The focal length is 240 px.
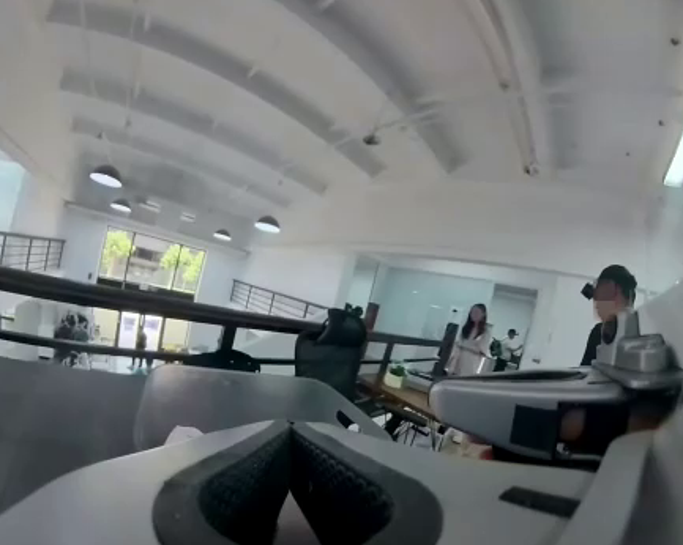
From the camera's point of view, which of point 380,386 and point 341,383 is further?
point 380,386

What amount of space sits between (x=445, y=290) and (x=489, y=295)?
0.949 meters

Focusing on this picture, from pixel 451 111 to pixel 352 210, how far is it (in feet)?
9.170

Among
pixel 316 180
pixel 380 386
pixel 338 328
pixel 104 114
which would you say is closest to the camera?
pixel 338 328

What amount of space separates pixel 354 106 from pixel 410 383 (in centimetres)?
345.5

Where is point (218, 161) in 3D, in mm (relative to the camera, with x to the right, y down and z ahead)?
(-2632, -2603, 4721)

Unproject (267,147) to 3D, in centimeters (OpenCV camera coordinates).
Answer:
(-138.8, -258.0, 445.3)

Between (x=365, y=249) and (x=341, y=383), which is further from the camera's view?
(x=365, y=249)

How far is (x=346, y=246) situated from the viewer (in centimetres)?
503.5

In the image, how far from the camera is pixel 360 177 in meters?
5.028

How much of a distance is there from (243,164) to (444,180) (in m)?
3.987

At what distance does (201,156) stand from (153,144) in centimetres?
107.2

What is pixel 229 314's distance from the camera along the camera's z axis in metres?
0.924

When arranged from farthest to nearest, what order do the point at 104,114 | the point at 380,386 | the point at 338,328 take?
the point at 104,114, the point at 380,386, the point at 338,328

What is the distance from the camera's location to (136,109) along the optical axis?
8.876 feet

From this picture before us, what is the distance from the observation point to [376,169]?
4.627 meters

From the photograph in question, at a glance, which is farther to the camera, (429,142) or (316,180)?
(316,180)

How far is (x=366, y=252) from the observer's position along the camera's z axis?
484.6 cm

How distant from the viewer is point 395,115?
2.987 m

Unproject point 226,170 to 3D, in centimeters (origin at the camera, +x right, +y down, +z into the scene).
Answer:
(-262.1, -251.8, 509.9)

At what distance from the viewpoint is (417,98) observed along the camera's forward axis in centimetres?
264.7

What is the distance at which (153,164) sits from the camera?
177.42 inches

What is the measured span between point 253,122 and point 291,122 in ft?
2.319
